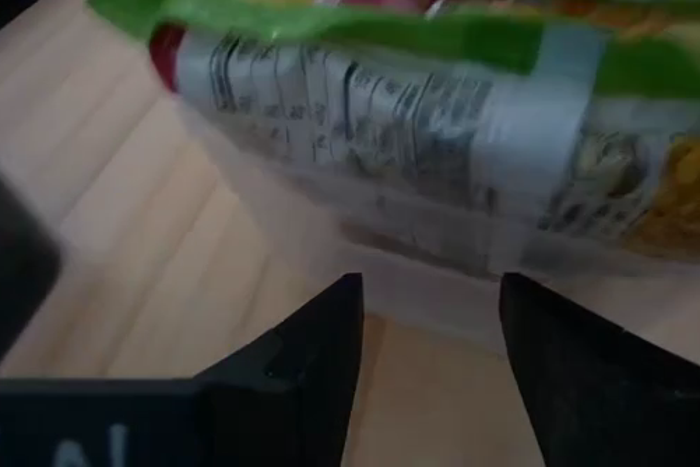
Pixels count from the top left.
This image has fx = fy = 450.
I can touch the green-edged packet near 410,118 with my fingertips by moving 8 millimetres left, 46 millimetres up and 22 millimetres back.
